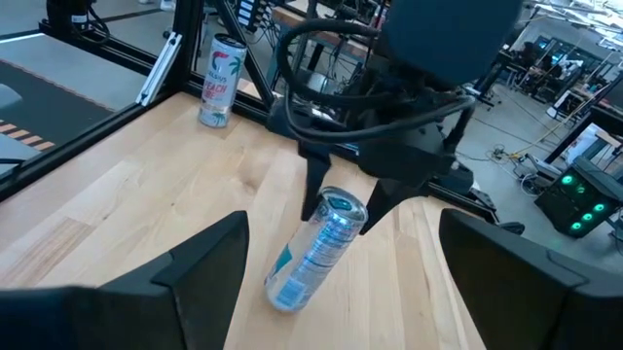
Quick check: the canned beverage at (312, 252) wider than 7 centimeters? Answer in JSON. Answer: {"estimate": false}
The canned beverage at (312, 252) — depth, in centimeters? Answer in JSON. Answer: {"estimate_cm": 28.8}
